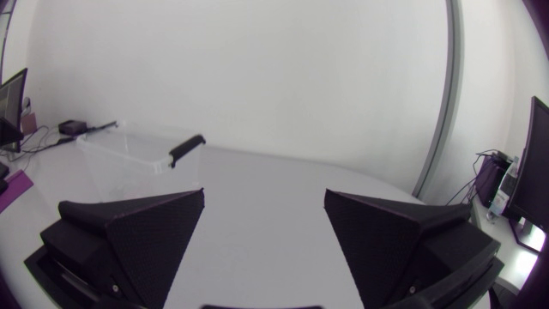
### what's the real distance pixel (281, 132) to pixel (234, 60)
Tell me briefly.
32.8 cm or so.

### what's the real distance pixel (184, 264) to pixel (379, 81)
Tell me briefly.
83.6 cm or so.

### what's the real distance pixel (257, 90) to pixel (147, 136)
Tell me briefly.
42.2 cm or so.

